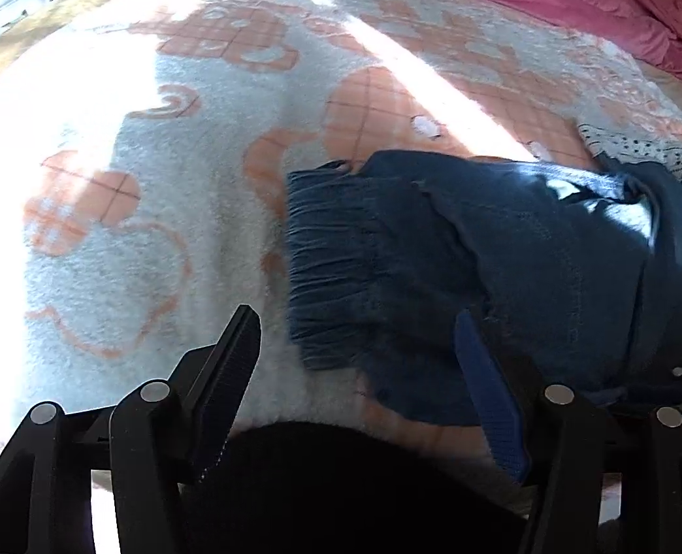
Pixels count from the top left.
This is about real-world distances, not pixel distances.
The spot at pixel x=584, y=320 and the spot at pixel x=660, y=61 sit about 103 cm from each other.
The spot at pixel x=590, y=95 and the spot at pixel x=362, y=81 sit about 34 cm from each other.
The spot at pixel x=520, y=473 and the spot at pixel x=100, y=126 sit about 34 cm from each other.
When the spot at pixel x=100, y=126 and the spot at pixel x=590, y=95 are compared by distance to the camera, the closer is the spot at pixel x=100, y=126.
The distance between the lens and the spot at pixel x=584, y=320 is 22 cm.
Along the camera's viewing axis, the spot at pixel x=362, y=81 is 35 cm out.
